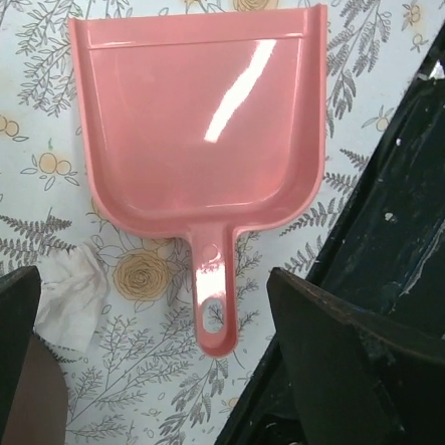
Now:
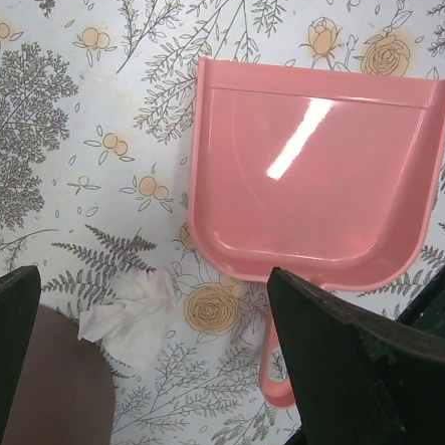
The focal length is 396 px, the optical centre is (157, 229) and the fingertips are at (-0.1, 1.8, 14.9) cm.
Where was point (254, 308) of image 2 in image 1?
[183, 266]
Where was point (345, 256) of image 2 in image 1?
[259, 197]
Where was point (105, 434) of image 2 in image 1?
[61, 424]
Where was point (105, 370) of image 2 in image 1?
[50, 358]
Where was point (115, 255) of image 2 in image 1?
[32, 240]
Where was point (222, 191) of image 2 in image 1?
[124, 155]
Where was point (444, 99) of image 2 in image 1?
[317, 25]
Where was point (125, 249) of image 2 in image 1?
[40, 232]
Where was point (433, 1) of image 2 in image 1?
out of view
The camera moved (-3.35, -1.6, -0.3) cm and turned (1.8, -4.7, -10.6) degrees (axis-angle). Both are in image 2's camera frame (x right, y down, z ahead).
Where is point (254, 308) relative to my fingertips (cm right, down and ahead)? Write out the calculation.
Match in image 1: (183, 266)
Lens distortion: small
Without the rotation = (183, 266) rotated by (-1.8, 4.7, 10.6) degrees = (207, 286)
Disparity in x = 207 - 254 = -47 px
Pixels from centre = 207 - 157 = 50 px
Depth = (focal length * move right - pixels from centre * move ahead) / disparity = (396 * (-3.35) - 50 * (-0.3)) / (-47) = (-1326.6 - (-15)) / (-47) = -1311.6 / (-47) = 27.9 cm
Right of the camera = (x - centre x) * depth / focal length = (254 - 157) * 27.9 / 396 = 6.8 cm
Down from the camera = (y - centre y) * depth / focal length = (308 - 229) * 27.9 / 396 = 5.6 cm
From the fingertips = (right, down, depth) - fingertips = (6.8, 5.6, 27.9) - (-0.1, 1.8, 14.9) = (6.9, 3.8, 13.0) cm
Between the fingers? no
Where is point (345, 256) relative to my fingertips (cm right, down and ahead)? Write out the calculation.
Match in image 1: (259, 197)
Lens distortion: small
Without the rotation = (259, 197) rotated by (-1.8, 4.7, 10.6) degrees = (297, 232)
Disparity in x = 297 - 345 = -48 px
Pixels from centre = 297 - 157 = 140 px
Depth = (focal length * move right - pixels from centre * move ahead) / disparity = (396 * (-3.35) - 140 * (-0.3)) / (-48) = (-1326.6 - (-42)) / (-48) = -1284.6 / (-48) = 26.8 cm
Right of the camera = (x - centre x) * depth / focal length = (345 - 157) * 26.8 / 396 = 12.7 cm
Down from the camera = (y - centre y) * depth / focal length = (256 - 229) * 26.8 / 396 = 1.8 cm
From the fingertips = (right, down, depth) - fingertips = (12.7, 1.8, 26.8) - (-0.1, 1.8, 14.9) = (12.8, 0.0, 11.9) cm
Between the fingers? no
